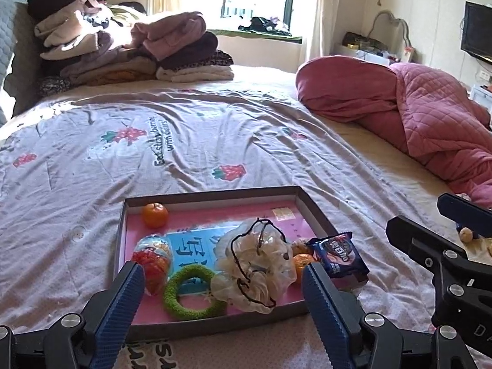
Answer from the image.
Prompt: If the arm picks up objects in order from the right of the image to the left, which does it grab first, the dark blue snack pack at x=338, y=256 or the orange at x=156, y=215?
Response: The dark blue snack pack.

Prompt: If the arm carries something sideways from the orange at x=156, y=215 to the dark blue snack pack at x=338, y=256, which direction does it move across the picture, right or left?
Response: Right.

